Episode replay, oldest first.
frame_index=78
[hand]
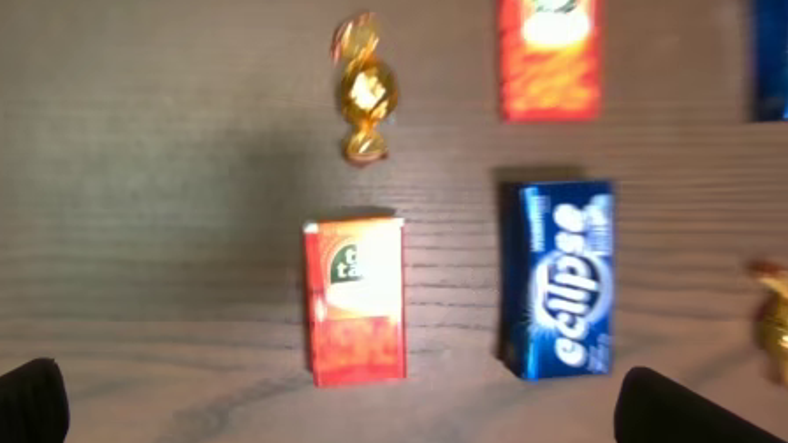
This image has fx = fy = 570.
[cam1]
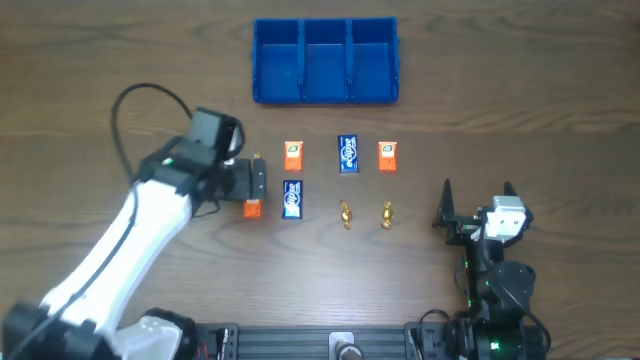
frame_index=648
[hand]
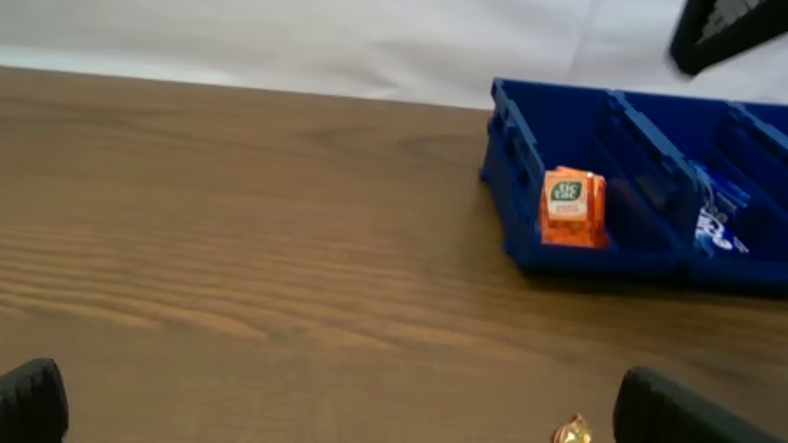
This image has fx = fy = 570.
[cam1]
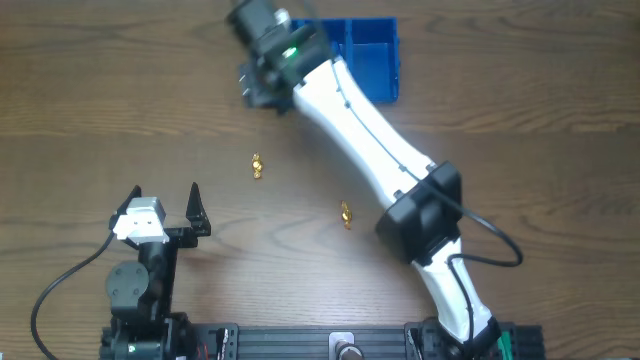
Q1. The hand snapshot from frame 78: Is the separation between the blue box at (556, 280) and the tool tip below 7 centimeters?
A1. Nope

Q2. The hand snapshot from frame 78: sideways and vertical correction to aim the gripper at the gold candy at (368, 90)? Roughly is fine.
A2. Right by 1 centimeter / up by 1 centimeter

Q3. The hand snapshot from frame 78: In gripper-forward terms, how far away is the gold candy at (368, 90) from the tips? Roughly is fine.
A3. Approximately 14 centimeters

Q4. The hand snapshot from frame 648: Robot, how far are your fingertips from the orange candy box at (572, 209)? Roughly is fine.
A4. Approximately 32 centimeters

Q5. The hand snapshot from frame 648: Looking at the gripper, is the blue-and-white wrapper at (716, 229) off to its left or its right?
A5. Right

